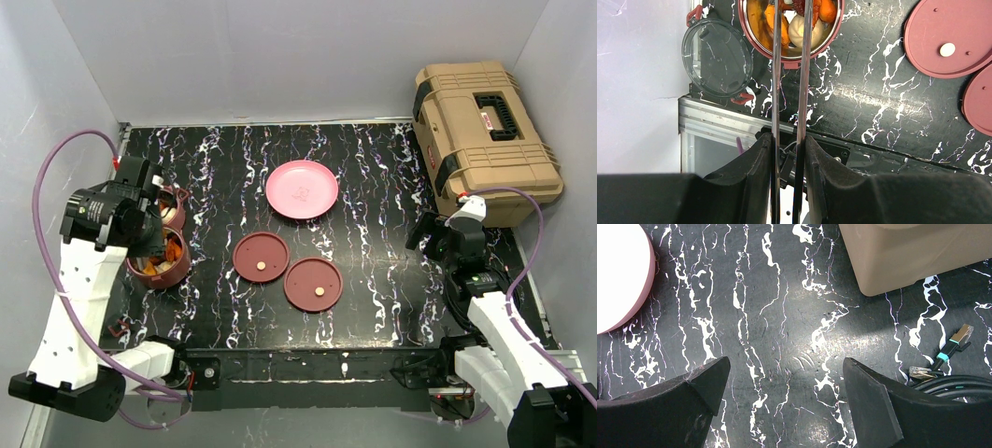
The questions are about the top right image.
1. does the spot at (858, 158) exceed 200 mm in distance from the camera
Yes
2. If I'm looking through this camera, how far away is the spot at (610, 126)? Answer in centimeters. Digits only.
31.8
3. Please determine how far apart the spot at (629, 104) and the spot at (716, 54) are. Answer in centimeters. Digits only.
17.6
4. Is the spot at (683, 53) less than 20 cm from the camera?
No
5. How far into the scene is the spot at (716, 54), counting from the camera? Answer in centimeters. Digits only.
40.3
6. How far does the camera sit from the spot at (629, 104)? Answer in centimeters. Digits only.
34.1
